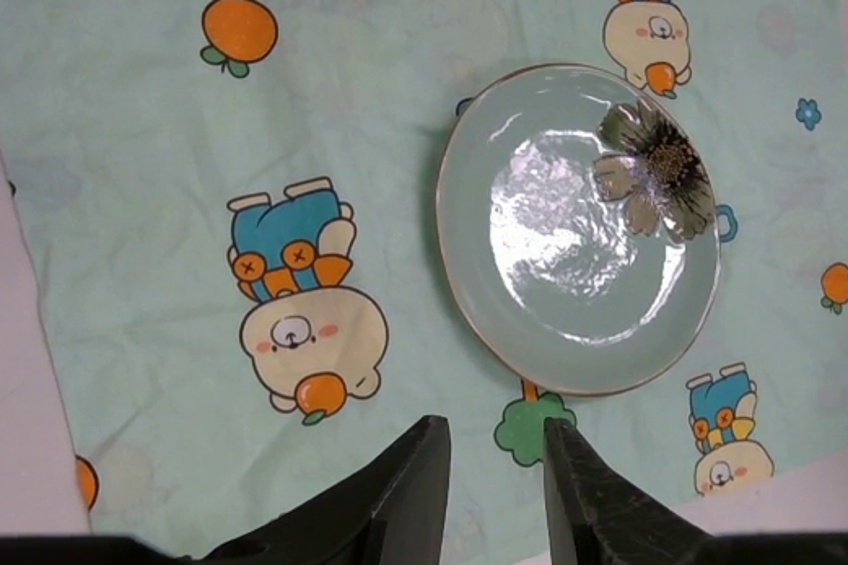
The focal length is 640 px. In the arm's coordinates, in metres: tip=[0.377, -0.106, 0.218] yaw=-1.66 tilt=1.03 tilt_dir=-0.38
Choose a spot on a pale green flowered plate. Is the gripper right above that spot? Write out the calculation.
Pale green flowered plate: at (570, 236)
Going straight down, the gripper lands at: (342, 417)
Error right in the image ≈ 0.135 m
Error up in the image ≈ 0.107 m
Image right, in the arm's axes = (cos(yaw), sin(yaw)) = (cos(-1.66), sin(-1.66)) = (-0.089, -0.996)
Image up, in the arm's axes = (-sin(yaw), cos(yaw)) = (0.996, -0.089)
Move = error right · image right + error up · image up = 0.135 · (-0.089, -0.996) + 0.107 · (0.996, -0.089) = (0.095, -0.144) m
Target = tip + move = (0.377, -0.106) + (0.095, -0.144) = (0.472, -0.250) m
Distance to move = √(0.095² + (-0.144)²) = 0.173 m
Lined up (within 0.02 m)? 0.173 ≥ 0.02, so no
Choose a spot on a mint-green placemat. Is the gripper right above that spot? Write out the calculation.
Mint-green placemat: at (155, 155)
Going straight down, the gripper lands at: (342, 417)
Error right in the image ≈ -0.088 m
Error up in the image ≈ 0.125 m
Image right, in the arm's axes = (cos(yaw), sin(yaw)) = (cos(-1.66), sin(-1.66)) = (-0.089, -0.996)
Image up, in the arm's axes = (-sin(yaw), cos(yaw)) = (0.996, -0.089)
Move = error right · image right + error up · image up = -0.088 · (-0.089, -0.996) + 0.125 · (0.996, -0.089) = (0.132, 0.077) m
Target = tip + move = (0.377, -0.106) + (0.132, 0.077) = (0.509, -0.029) m
Distance to move = √(0.132² + 0.077²) = 0.153 m
Lined up (within 0.02 m)? 0.153 ≥ 0.02, so no
